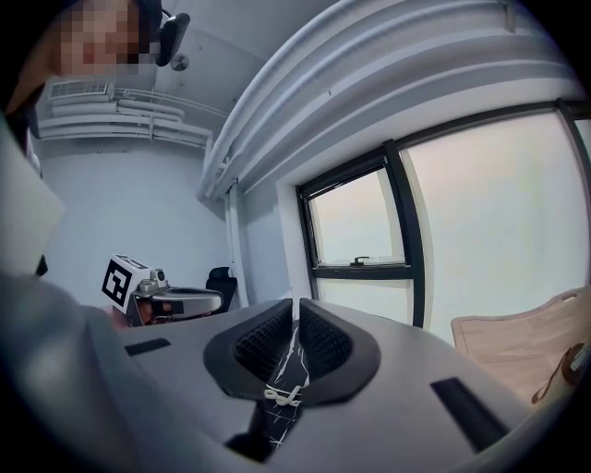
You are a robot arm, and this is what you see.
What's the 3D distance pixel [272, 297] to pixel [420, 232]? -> about 1.37 metres
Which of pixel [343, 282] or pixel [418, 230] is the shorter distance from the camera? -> pixel [418, 230]
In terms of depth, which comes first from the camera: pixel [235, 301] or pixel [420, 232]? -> pixel [420, 232]
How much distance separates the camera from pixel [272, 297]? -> about 1.35 metres
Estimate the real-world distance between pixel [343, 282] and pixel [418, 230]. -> about 0.74 metres
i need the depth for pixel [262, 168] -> about 1.35 metres
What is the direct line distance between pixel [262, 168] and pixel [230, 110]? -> about 1.15 metres
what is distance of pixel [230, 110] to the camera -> about 1.43 metres
